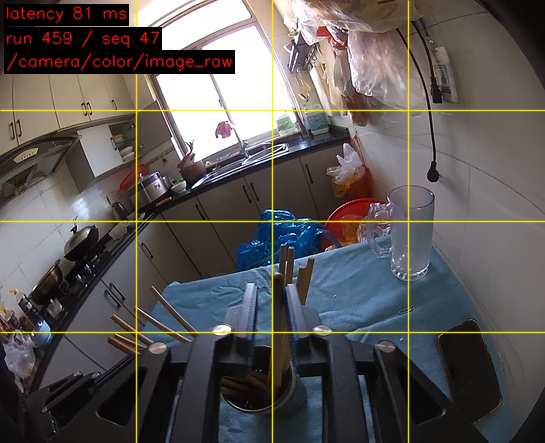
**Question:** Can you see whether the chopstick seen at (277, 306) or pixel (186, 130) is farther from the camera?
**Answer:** pixel (186, 130)

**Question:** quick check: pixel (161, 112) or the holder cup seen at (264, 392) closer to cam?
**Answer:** the holder cup seen at (264, 392)

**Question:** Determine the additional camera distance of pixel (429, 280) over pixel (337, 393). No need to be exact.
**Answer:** 240 mm

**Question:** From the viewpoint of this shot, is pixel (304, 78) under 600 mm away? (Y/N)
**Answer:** N

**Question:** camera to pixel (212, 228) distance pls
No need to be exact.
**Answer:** 1509 mm

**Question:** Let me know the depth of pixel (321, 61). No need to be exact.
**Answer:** 846 mm

